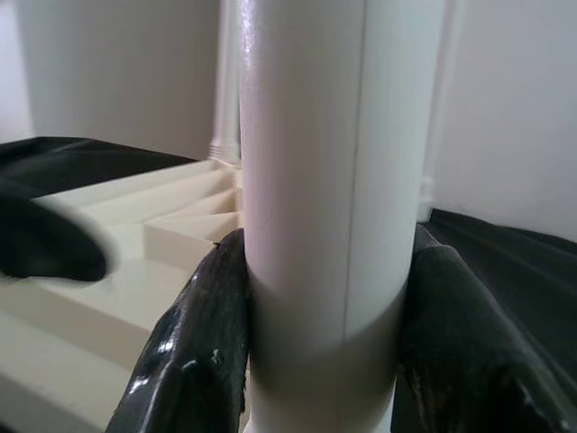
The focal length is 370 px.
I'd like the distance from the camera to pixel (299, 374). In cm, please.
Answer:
about 7 cm
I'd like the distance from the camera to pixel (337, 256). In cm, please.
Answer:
about 6 cm
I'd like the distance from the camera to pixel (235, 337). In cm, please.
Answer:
about 6 cm
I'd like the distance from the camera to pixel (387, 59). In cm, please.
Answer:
about 6 cm
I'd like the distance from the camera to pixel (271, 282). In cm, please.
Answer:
about 7 cm
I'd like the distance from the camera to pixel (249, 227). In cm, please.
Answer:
about 7 cm
